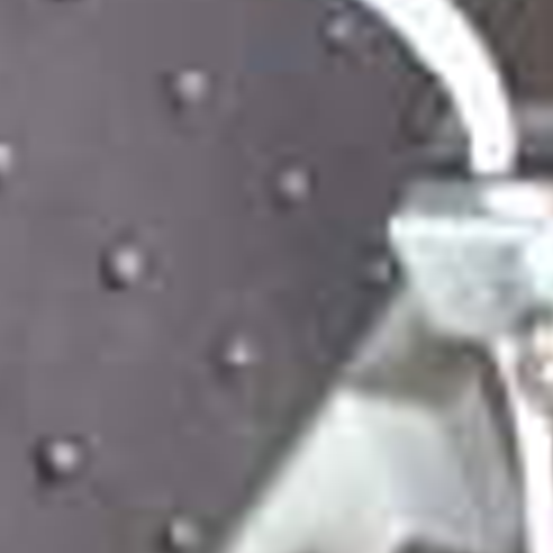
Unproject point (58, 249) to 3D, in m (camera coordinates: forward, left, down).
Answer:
(0.140, 0.033, -0.003)

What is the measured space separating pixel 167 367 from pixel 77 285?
1.9 cm

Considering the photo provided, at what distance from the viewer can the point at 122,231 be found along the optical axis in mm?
147

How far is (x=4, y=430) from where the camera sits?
0.135 metres

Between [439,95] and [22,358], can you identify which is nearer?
[22,358]

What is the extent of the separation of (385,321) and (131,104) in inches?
2.44

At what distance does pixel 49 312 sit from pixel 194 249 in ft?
0.089

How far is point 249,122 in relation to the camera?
162 millimetres

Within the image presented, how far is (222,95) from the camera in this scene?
0.519 feet

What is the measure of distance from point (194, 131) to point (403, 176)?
0.049 meters

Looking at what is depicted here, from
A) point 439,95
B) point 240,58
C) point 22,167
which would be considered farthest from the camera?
point 439,95

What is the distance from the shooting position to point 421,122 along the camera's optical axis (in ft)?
0.623

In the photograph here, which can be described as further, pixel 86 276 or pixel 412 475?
pixel 412 475

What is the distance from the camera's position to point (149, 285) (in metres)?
0.151

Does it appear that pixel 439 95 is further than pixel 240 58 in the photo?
Yes

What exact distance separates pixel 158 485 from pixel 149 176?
3.7cm

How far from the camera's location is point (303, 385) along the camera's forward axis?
171 mm

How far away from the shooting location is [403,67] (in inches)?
7.29

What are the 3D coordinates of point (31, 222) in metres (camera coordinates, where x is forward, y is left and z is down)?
(0.137, 0.036, -0.006)

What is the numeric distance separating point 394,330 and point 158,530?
0.055 m

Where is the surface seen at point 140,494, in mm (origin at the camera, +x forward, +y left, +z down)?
(150, 22, 26)

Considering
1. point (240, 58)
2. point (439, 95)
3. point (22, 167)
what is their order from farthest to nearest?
point (439, 95) → point (240, 58) → point (22, 167)

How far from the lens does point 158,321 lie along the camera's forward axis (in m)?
0.152
